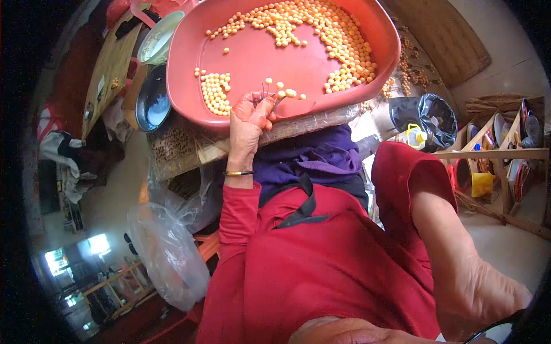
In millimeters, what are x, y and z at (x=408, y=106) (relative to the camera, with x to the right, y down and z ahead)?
(496, -283, 595)

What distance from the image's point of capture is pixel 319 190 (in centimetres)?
38.4

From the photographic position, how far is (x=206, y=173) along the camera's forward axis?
60.9 centimetres

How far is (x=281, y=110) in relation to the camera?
0.34 meters

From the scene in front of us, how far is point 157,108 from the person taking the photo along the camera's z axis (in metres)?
0.39

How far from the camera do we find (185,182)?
69.3 cm

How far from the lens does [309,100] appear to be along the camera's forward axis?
1.116ft

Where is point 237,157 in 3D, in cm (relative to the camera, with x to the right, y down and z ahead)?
(-9.1, -2.4, 27.8)

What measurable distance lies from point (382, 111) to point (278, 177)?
2.229ft

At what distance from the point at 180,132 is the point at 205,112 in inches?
4.25

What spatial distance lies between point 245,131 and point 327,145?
20.3 centimetres

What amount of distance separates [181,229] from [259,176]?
41.3cm

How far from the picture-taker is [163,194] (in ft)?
2.21

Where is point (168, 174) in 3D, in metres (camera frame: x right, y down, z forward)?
(-0.358, 0.005, 0.417)

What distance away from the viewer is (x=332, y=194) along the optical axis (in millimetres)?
381

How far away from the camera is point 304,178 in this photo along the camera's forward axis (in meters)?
0.38

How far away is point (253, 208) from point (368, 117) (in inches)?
28.80

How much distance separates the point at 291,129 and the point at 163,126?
370 mm
